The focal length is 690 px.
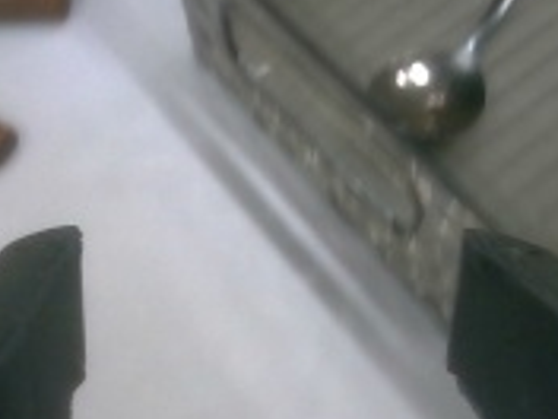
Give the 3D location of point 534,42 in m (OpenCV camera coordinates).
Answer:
(0.090, -0.059, 0.258)

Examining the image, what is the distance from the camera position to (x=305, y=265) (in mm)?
229

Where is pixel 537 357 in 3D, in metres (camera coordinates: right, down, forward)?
(0.030, 0.017, 0.083)

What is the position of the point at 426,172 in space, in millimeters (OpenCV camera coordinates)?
(32, -8, 158)

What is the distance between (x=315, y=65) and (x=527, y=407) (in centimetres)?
10.7

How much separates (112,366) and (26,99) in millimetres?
110

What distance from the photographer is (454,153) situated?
24.2 centimetres

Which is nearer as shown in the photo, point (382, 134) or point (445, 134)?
point (382, 134)

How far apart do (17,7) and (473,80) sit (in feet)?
0.568

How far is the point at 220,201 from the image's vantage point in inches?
9.39

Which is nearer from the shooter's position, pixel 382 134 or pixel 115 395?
pixel 382 134

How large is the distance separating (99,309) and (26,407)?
157 mm

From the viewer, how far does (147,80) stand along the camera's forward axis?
259 millimetres

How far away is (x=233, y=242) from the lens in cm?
23.2

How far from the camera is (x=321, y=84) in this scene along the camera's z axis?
17.5cm

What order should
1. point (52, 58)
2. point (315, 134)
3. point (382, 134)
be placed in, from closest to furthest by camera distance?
point (382, 134) < point (315, 134) < point (52, 58)

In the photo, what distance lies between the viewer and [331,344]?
21.8 cm

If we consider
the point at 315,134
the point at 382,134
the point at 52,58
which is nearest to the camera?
the point at 382,134

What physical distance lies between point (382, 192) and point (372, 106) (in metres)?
0.034

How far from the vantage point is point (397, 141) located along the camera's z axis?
162 millimetres

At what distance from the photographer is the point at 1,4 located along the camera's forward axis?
0.264 meters

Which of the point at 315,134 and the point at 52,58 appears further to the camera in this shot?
the point at 52,58

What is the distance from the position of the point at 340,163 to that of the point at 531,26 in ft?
0.350
